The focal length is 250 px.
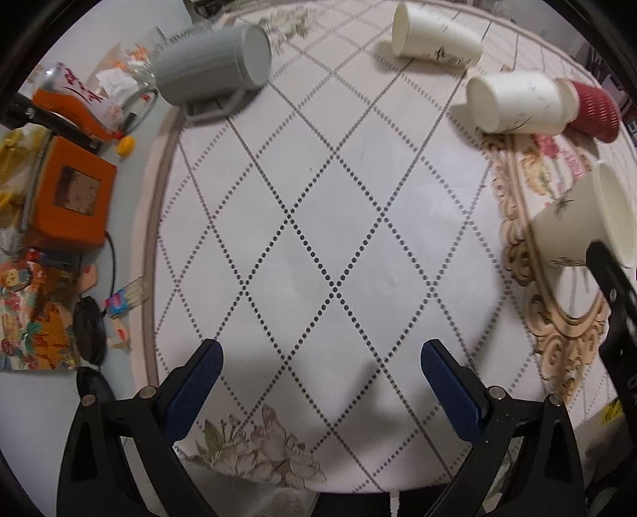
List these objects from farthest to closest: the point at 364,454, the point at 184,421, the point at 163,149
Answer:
the point at 163,149 → the point at 364,454 → the point at 184,421

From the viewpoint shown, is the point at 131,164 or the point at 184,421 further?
the point at 131,164

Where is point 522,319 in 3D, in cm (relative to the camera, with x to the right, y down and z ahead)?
(16.1, 3.9, 14.2)

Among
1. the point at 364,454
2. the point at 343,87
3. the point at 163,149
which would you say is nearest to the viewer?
the point at 364,454

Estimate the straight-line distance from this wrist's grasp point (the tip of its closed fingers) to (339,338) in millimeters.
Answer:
37

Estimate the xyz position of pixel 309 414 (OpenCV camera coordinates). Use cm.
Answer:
(-0.8, 10.8, 15.9)

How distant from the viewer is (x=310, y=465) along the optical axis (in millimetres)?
154

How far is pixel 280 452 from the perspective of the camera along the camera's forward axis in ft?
0.521

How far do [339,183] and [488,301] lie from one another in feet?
0.471

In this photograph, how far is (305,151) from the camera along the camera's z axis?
18.2cm

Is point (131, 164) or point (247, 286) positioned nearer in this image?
point (247, 286)

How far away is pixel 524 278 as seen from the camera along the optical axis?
145 millimetres

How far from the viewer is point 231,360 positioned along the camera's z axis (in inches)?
6.80

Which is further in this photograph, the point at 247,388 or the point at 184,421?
the point at 247,388

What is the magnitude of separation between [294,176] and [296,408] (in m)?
0.177

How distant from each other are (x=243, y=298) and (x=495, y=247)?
0.649 feet

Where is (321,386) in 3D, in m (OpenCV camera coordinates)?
(0.001, 0.083, 0.161)

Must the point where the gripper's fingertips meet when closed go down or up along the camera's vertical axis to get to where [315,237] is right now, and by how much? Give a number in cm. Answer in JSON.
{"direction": "up", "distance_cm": 5.8}

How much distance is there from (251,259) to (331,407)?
125 mm

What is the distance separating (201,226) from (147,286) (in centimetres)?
8.4

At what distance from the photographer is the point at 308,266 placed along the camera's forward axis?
0.562 feet

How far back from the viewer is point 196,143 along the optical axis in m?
0.202

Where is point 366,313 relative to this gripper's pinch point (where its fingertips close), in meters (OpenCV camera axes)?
(0.032, -0.005, 0.032)

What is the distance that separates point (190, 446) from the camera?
170 mm

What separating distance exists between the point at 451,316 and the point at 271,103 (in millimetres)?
242

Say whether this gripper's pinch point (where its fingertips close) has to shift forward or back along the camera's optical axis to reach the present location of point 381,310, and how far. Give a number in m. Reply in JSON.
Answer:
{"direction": "forward", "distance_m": 0.030}

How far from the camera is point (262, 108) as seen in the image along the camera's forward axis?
7.66 inches
